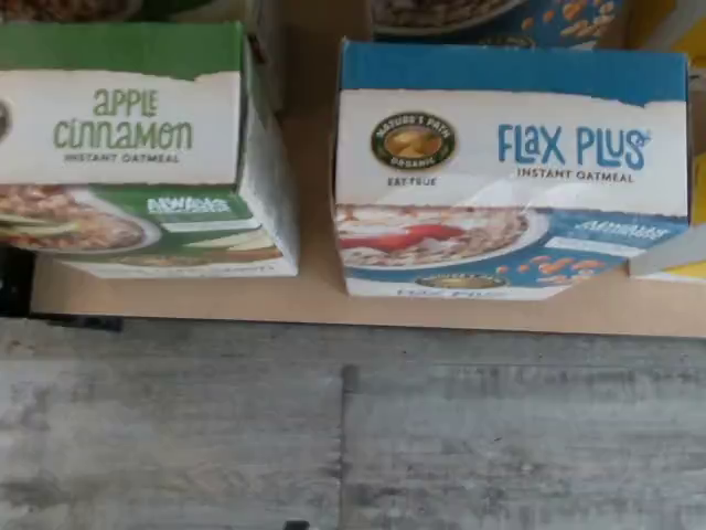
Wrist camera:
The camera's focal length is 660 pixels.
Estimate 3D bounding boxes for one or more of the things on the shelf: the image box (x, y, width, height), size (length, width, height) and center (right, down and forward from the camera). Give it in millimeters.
blue oatmeal box: [335, 42, 353, 258]; [119, 83, 207]; [57, -27, 331] mm

